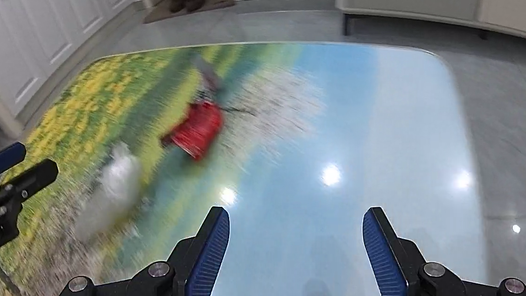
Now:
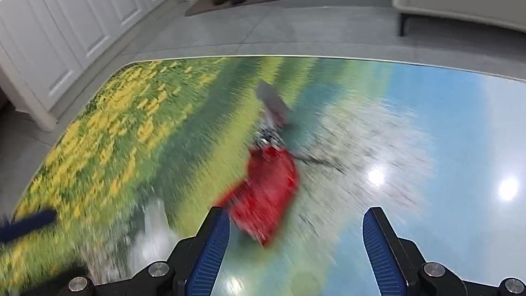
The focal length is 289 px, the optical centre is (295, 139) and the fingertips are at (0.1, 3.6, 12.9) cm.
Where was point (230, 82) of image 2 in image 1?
[180, 65]
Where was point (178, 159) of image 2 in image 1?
[139, 120]
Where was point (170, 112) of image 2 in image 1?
[132, 90]
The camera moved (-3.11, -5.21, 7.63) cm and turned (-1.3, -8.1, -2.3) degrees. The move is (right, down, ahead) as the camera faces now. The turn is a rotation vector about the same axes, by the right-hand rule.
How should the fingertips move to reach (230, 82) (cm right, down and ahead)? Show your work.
Match in image 1: (180, 65)
Lens distortion: too large to triangulate
Estimated depth ≈ 29.0 cm
Right of the camera ≈ -6.7 cm
Down from the camera ≈ -5.9 cm
From the fingertips = (right, down, depth) - fingertips = (-6.7, -5.9, 29.0) - (0.1, 3.6, 12.9) = (-6.8, -9.5, 16.1) cm
Would closing now pinch that exact spot? no
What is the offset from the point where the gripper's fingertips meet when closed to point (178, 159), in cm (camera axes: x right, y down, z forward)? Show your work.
Match in image 1: (139, 120)
Lens distortion: too large to triangulate
Estimated depth ≈ 23.3 cm
Right of the camera ≈ -10.0 cm
Down from the camera ≈ 1.8 cm
From the fingertips = (right, down, depth) - fingertips = (-10.0, 1.8, 23.3) - (0.1, 3.6, 12.9) = (-10.1, -1.8, 10.4) cm
Would closing now pinch that exact spot? no
